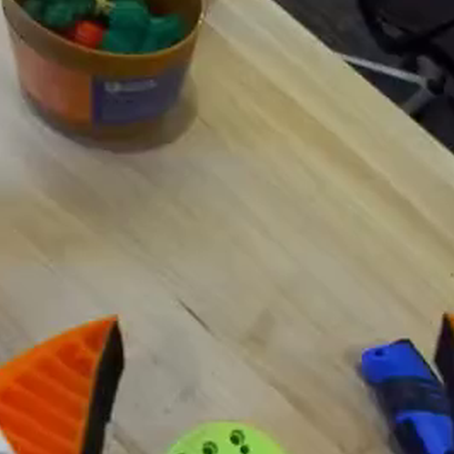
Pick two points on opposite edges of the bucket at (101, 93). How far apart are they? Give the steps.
Actual size: about 11.9 cm
Opposite edges: (17, 65), (188, 65)
Size in the image = 188 - 17 = 171 px
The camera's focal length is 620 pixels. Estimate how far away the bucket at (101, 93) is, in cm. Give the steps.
Depth = focal length * actual size / size in the image = 620 * 11.9 / 171 = 43.1 cm
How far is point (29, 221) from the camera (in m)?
0.44
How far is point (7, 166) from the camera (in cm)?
45.4
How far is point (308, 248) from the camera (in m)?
0.50
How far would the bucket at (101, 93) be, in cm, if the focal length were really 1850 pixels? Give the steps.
Depth = focal length * actual size / size in the image = 1850 * 11.9 / 171 = 128.7 cm
